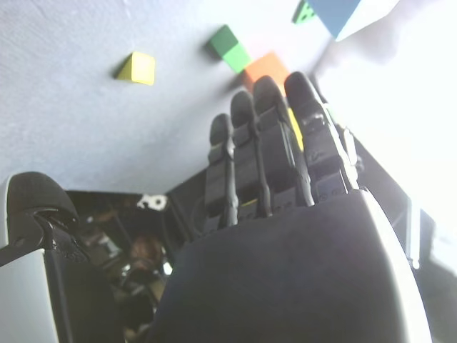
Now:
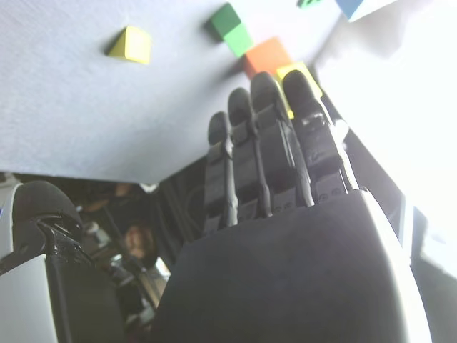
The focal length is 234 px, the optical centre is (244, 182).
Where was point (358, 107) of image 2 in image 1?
[358, 113]
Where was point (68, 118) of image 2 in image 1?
[80, 137]
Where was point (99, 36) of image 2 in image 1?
[108, 63]
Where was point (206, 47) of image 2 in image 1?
[206, 66]
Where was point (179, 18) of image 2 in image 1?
[180, 41]
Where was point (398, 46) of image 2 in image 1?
[394, 54]
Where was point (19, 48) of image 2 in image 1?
[37, 78]
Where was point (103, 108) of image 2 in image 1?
[113, 126]
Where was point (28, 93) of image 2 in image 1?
[45, 116]
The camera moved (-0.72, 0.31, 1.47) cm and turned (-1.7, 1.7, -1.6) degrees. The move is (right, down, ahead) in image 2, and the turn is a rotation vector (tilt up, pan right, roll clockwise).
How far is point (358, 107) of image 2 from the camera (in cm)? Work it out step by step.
Same point in image 1: (358, 113)
Lens distortion: small
Without the rotation = (358, 113) rotated by (1.7, -1.7, 1.6) degrees = (352, 110)
Parallax in x = 352 − 358 = -6 px, too small to triangulate
Depth by eye ≈ 61.2 cm
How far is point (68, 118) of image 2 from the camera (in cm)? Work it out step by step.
Same point in image 1: (80, 137)
Lens distortion: small
Without the rotation = (80, 137) rotated by (1.7, -1.7, 1.6) degrees = (70, 124)
Parallax in y = 124 − 118 = 6 px, too small to triangulate
Depth by eye ≈ 28.5 cm
